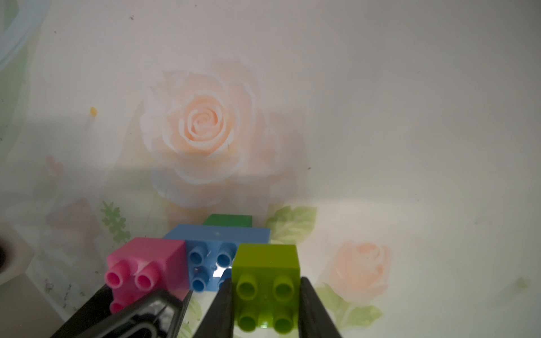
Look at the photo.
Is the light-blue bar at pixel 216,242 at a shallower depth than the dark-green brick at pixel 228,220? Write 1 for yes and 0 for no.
1
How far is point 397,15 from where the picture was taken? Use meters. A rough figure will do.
0.11 meters.
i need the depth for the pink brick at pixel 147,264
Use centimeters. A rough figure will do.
10 centimeters.
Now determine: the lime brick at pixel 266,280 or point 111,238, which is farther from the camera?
Point 111,238.
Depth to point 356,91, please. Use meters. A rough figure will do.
0.12 meters.
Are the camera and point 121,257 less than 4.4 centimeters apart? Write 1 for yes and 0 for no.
0
